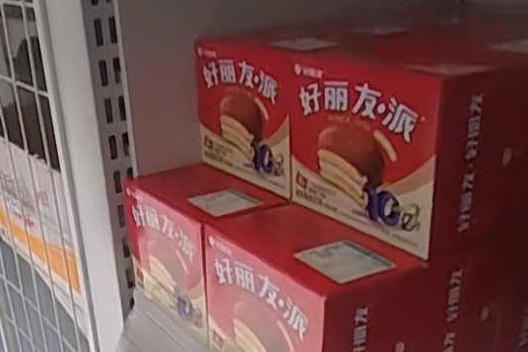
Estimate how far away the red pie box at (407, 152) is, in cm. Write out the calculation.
Opposite edges: (290, 144), (514, 144)
True size ≈ 11.9 cm
Size in the image = 514 - 290 = 224 px
Focal length ≈ 680 px
Distance = focal length × true size / size in the image = 680 × 11.9 / 224 = 36.1 cm
